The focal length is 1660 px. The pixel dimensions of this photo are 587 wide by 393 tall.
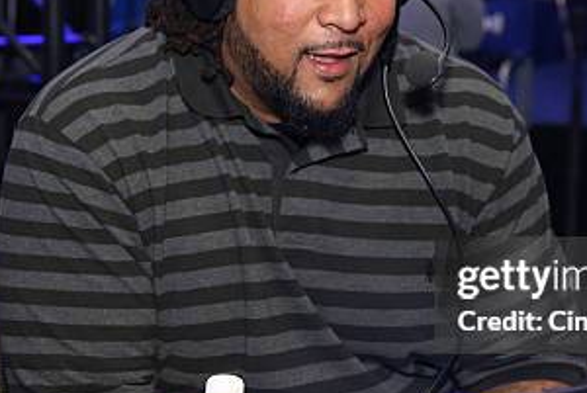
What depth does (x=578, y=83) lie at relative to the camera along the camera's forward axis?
5.20 metres

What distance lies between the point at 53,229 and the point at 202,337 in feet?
0.64

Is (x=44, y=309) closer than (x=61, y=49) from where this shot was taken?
Yes

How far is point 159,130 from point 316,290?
0.24 meters

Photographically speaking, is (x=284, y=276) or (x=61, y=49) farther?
(x=61, y=49)

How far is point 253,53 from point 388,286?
297mm

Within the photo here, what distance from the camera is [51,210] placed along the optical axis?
174 cm

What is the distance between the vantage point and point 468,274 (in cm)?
187

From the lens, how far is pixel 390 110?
184cm

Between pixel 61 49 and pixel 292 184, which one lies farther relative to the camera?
pixel 61 49

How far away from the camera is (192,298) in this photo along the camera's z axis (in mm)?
1773

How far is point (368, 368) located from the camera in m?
1.85

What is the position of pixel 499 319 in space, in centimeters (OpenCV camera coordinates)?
(23, 14, 189)

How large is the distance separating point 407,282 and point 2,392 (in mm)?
459

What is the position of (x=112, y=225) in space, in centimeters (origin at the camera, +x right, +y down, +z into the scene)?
(-19, 3, 175)

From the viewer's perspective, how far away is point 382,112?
6.15ft

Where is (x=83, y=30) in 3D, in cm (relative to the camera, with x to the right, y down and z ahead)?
(-63, -50, 500)

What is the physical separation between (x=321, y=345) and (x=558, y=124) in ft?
13.3

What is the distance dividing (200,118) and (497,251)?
38cm

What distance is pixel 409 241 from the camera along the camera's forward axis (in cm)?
185

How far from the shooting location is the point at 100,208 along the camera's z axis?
1741 millimetres
